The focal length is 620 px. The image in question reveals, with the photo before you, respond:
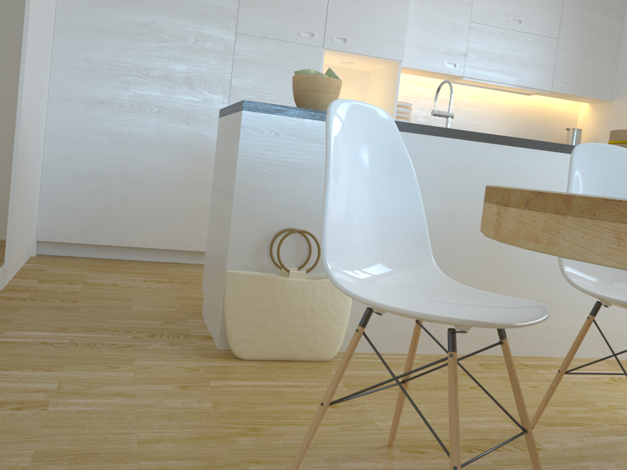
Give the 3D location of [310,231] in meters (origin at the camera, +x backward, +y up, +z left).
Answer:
(-2.44, 0.01, 0.01)

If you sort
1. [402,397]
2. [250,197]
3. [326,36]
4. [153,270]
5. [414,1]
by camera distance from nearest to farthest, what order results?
[402,397], [250,197], [153,270], [326,36], [414,1]

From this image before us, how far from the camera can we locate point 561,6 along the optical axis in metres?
4.91

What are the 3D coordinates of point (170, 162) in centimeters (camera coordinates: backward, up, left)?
(-400, 47, 92)

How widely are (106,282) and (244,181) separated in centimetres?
139

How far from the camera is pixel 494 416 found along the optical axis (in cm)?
203

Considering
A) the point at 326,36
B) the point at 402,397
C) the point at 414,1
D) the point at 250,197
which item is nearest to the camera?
the point at 402,397

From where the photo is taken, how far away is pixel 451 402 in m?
1.21

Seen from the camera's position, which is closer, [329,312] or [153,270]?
[329,312]

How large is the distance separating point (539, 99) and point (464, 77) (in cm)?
103

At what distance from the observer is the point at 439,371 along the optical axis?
244 centimetres

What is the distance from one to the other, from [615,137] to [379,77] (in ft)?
6.50

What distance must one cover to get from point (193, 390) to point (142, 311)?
98cm

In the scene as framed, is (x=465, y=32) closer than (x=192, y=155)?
No

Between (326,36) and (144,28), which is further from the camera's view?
(326,36)

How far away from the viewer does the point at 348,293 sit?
1291 mm

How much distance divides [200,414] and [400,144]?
935 millimetres

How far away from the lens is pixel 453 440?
119cm

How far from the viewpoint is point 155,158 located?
3964mm

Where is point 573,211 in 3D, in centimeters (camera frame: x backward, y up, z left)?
(-64, 2, -27)

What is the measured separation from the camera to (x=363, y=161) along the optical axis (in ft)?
4.99

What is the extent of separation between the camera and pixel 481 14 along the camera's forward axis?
186 inches

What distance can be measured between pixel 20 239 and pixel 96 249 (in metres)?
0.85
